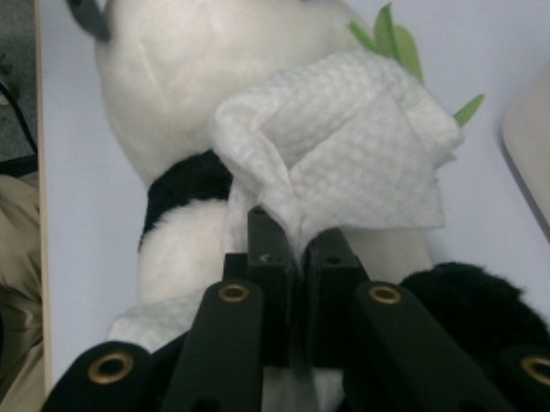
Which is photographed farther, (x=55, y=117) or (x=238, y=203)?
(x=55, y=117)

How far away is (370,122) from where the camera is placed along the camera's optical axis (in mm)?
99

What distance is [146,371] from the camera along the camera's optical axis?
0.174 ft

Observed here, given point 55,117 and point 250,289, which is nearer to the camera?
point 250,289

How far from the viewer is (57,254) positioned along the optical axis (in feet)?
0.768

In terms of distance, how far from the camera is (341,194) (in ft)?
0.315

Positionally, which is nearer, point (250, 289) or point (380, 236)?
point (250, 289)

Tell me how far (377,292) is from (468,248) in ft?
0.640

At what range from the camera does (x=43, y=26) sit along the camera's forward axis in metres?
0.310

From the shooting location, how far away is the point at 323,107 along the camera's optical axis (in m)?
0.103

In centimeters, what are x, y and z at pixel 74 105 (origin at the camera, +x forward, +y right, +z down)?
(27.8, -15.5, -7.8)

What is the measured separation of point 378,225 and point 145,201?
0.624 feet

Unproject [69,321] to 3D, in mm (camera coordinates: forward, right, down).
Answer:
(218, -125, 71)

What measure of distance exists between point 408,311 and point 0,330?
36.7 cm

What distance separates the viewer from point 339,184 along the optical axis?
9.6 cm

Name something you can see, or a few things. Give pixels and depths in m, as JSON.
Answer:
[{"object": "white wipe", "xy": [349, 162], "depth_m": 0.097}]

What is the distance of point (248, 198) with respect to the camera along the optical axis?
0.107 metres

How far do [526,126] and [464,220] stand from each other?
68 millimetres
